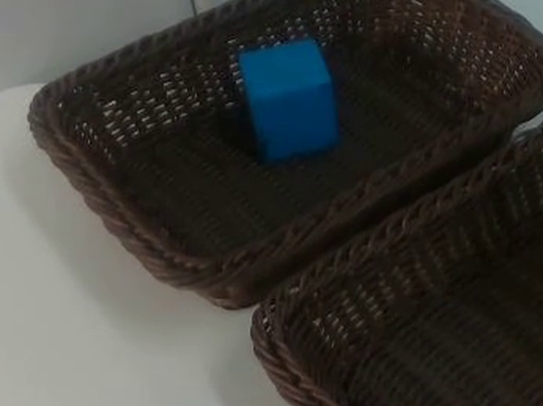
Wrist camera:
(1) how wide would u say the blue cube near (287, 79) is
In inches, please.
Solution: Best guess: 2.0 inches.
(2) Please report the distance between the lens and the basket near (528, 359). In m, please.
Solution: Depth: 0.517 metres.
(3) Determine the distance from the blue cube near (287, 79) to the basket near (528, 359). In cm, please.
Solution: About 21.7 centimetres.
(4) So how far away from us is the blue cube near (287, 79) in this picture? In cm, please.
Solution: Approximately 57.5 centimetres.
